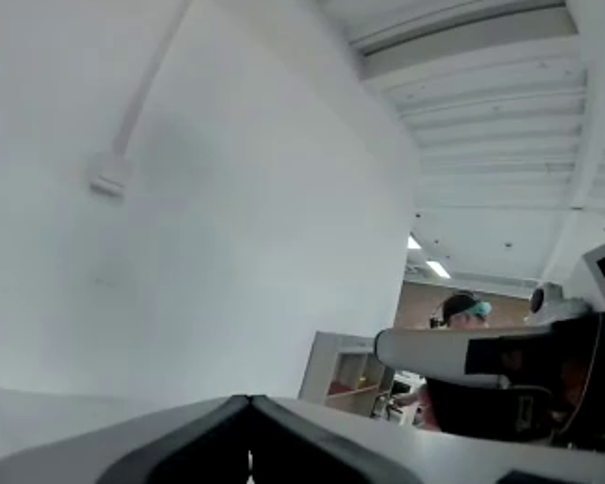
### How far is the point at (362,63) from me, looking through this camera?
Approx. 1598 millimeters.

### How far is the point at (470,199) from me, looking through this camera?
Approx. 2788 millimeters.

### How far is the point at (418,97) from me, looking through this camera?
Approx. 1758 millimeters.

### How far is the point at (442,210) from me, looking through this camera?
Approx. 3144 millimeters.

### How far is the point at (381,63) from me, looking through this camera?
Approx. 1537 millimeters.

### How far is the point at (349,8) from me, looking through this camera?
Approx. 1235 millimeters.

